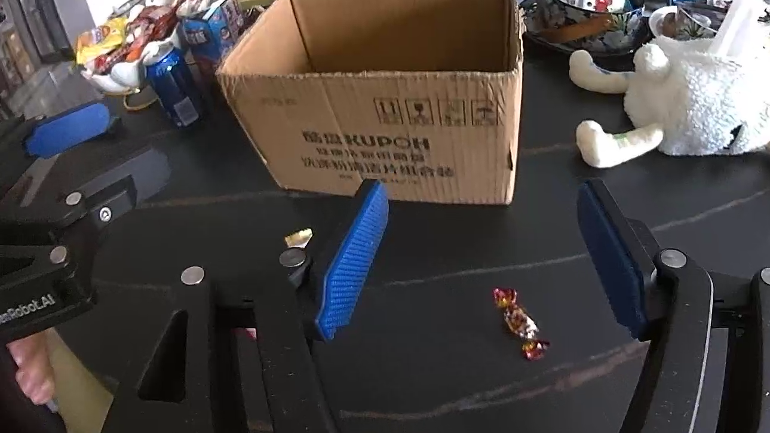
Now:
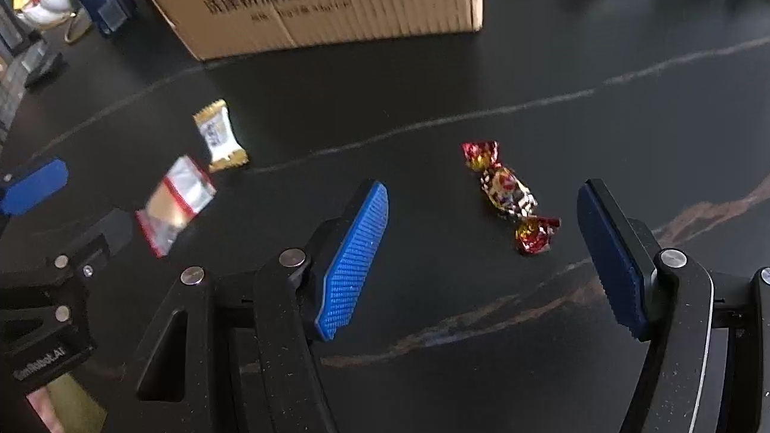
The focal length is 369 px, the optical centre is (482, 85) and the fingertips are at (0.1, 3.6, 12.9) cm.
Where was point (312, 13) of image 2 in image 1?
[388, 182]
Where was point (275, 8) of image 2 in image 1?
[360, 174]
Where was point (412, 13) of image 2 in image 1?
[463, 193]
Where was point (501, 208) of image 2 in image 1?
[515, 331]
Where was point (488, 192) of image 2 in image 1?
[508, 322]
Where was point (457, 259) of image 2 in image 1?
[483, 359]
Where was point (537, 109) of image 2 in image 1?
[547, 267]
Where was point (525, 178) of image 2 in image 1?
[532, 316]
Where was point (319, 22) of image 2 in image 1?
[392, 188]
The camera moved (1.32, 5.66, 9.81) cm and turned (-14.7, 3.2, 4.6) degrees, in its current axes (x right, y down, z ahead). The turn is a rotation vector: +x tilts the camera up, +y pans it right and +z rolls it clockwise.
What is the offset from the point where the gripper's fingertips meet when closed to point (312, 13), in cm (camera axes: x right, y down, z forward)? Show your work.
Match in image 1: (388, 182)
Lens distortion: too large to triangulate
Estimated depth ≈ 20.9 cm
Right of the camera ≈ -10.6 cm
Down from the camera ≈ -4.5 cm
Offset = (right, down, depth) − fingertips = (-10.6, -4.5, 20.9) − (0.1, 3.6, 12.9) = (-10.7, -8.1, 8.0) cm
Would closing now pinch that exact spot? no
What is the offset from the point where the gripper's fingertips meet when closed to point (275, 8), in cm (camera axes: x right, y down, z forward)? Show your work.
Match in image 1: (360, 174)
Lens distortion: too large to triangulate
Estimated depth ≈ 20.2 cm
Right of the camera ≈ -13.0 cm
Down from the camera ≈ -4.8 cm
Offset = (right, down, depth) − fingertips = (-13.0, -4.8, 20.2) − (0.1, 3.6, 12.9) = (-13.1, -8.4, 7.3) cm
Would closing now pinch that exact spot? no
